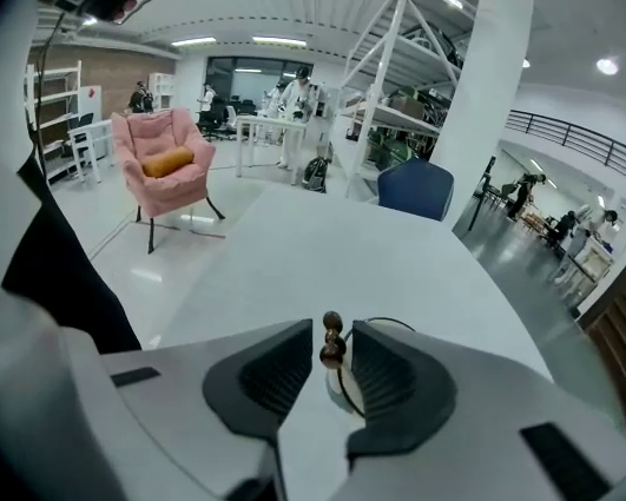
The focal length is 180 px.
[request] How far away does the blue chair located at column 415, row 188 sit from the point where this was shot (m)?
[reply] 0.81 m
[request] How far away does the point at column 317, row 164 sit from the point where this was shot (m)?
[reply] 2.14 m
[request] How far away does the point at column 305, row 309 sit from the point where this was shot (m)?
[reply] 0.25 m
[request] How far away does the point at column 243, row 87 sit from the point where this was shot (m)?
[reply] 3.94 m
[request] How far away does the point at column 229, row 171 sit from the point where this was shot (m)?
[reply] 2.41 m
